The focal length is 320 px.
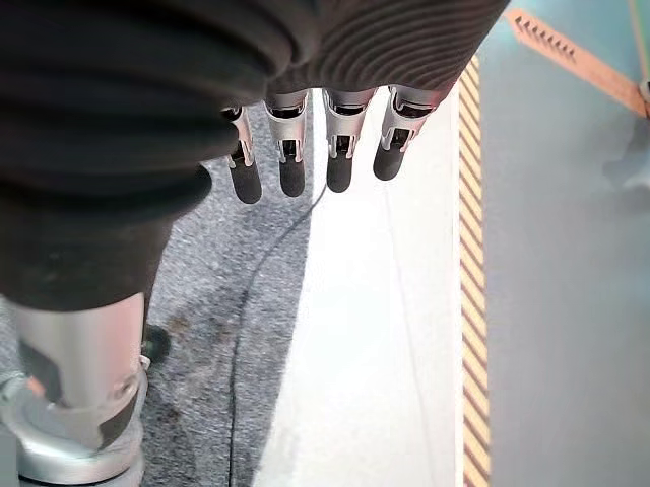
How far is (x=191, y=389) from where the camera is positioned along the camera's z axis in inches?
21.42

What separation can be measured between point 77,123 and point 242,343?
575mm

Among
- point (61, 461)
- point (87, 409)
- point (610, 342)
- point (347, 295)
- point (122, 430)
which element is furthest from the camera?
point (610, 342)

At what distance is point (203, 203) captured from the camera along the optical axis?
598mm

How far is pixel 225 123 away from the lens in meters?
0.06

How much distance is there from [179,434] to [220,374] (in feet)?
0.36

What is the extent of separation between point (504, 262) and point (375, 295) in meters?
0.46

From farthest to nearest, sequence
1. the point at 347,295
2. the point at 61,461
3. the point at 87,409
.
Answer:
the point at 347,295
the point at 61,461
the point at 87,409

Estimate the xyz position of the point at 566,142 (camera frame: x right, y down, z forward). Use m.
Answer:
(0.908, -0.430, 1.153)

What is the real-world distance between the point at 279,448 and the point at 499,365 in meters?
0.60

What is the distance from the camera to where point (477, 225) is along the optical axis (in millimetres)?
904

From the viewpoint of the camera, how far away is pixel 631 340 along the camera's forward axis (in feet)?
3.46

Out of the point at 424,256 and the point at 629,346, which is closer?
the point at 424,256

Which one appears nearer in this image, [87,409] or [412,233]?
[87,409]

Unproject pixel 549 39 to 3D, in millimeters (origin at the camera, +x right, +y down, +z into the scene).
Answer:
(953, -898, 1281)

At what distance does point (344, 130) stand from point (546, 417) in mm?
1056

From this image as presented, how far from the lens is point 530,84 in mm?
1159

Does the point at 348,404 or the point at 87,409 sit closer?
the point at 87,409

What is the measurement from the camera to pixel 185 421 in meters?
0.54

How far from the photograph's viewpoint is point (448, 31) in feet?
0.24

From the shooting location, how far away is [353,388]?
66.1 cm

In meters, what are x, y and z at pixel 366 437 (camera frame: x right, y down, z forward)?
(0.110, 0.355, 0.656)

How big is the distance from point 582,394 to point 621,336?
0.931ft
